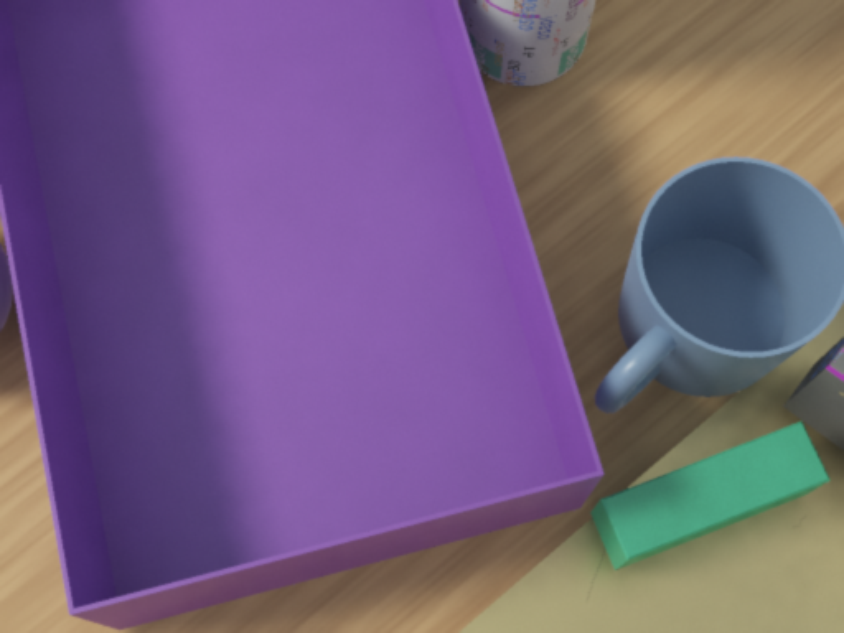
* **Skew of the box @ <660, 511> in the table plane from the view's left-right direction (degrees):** 21 degrees
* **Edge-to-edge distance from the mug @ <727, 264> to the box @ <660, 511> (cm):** 2.0 cm
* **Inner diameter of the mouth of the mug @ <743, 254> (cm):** 6.8 cm
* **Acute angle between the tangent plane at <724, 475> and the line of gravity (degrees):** 90 degrees
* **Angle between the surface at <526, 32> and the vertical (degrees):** 0 degrees
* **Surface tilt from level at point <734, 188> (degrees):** 87 degrees
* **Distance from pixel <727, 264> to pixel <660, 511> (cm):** 11.1 cm
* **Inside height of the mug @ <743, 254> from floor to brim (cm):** 6.4 cm
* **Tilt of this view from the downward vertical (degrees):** 18 degrees
